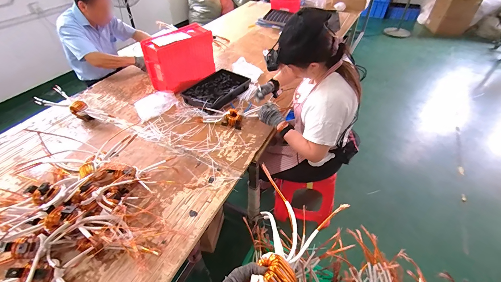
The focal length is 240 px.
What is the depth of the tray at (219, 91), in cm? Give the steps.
Edges: (191, 105), (242, 75)
Real size ≈ 35.1 cm
Size in pixels = √((242 − 191)² + (105 − 75)²) = 59 px
Depth = focal length × real size / size in pixels = 240 × 35.1 / 59 = 142.8 cm
